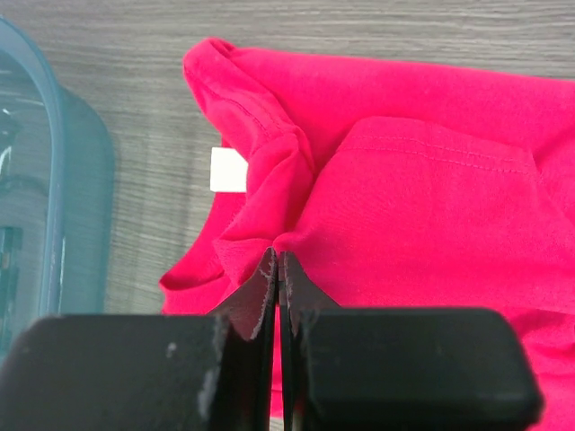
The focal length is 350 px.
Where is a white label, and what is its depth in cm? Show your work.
Pixel: (228, 170)
Opposite edges: (227, 192), (229, 148)
Size in pixels = sqrt((229 - 227)**2 + (192 - 148)**2) = 44 px
True size ~ 2.6 cm
Distance from the camera = focal length * true size / size in pixels = 350 * 2.6 / 44 = 20.7 cm
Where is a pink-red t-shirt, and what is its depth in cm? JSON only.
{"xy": [431, 206], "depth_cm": 17.1}
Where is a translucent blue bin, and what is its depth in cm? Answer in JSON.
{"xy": [54, 180], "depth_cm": 17.5}
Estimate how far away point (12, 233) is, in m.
0.28
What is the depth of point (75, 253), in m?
0.26
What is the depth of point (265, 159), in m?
0.18
